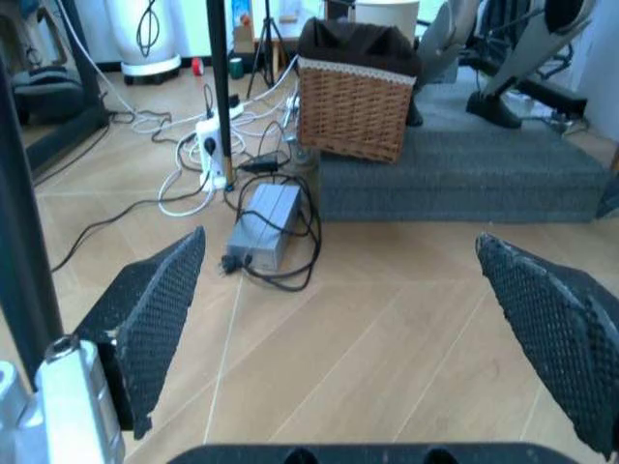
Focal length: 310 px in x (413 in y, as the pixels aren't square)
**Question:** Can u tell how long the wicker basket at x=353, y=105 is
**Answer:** I'd say 28.7 cm.

